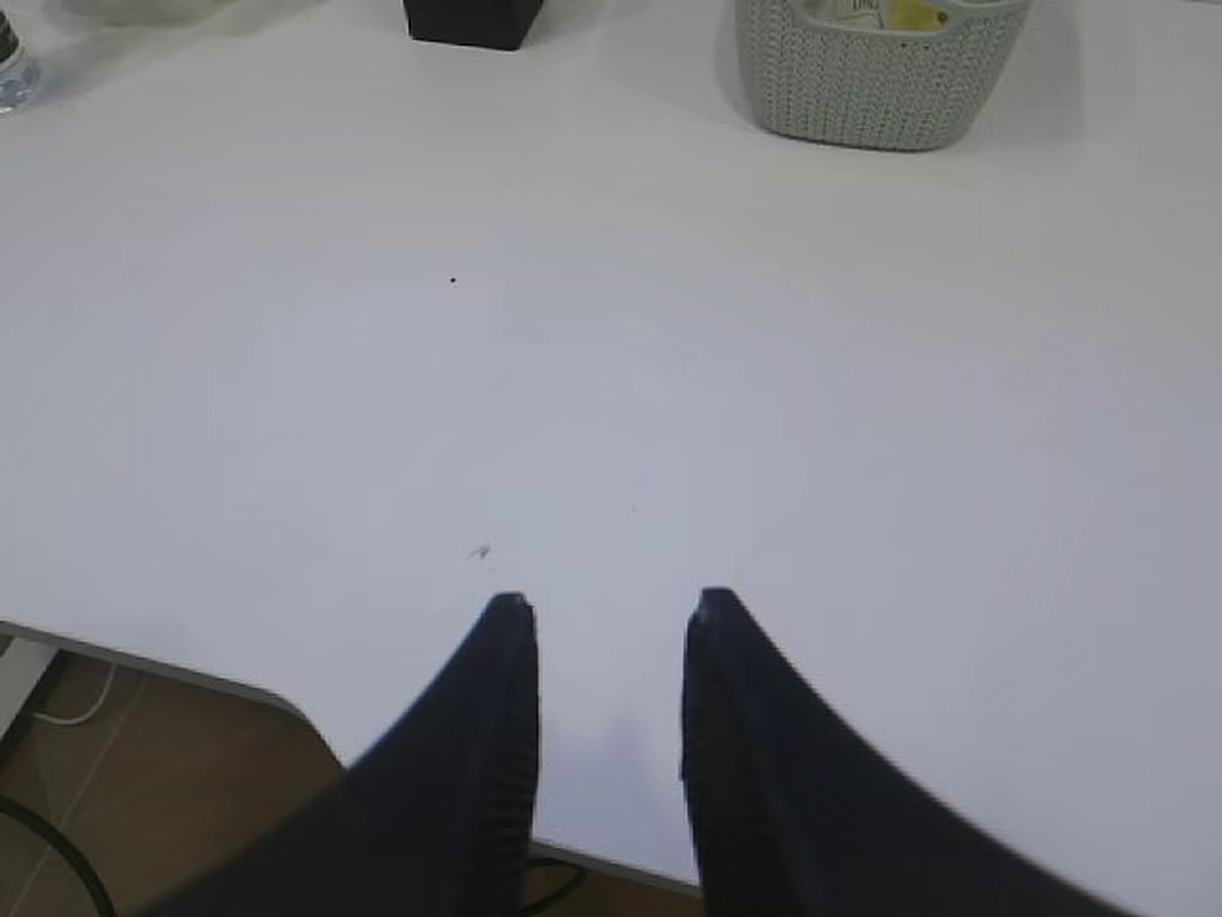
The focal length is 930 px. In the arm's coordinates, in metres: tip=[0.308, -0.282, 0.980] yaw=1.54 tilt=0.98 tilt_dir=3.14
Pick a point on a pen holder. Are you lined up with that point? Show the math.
Pen holder: pixel (825, 81)
Going straight down, the gripper lands at: (620, 845)
Gap right in the picture ≈ 0.114 m
Gap up in the picture ≈ 0.363 m
Picture right, in the arm's axes = (cos(yaw), sin(yaw)) = (cos(1.54), sin(1.54)) = (0.031, 1.000)
Picture up, in the arm's axes = (-sin(yaw), cos(yaw)) = (-1.000, 0.031)
Move = gap right × picture right + gap up × picture up = 0.114 × (0.031, 1.000) + 0.363 × (-1.000, 0.031) = (-0.359, 0.125) m
Goal = tip + move = (0.308, -0.282) + (-0.359, 0.125) = (-0.051, -0.157) m
Distance to move = √((-0.359)² + 0.125²) = 0.380 m
Lined up (within 0.02 m)? 0.380 ≥ 0.02, so no
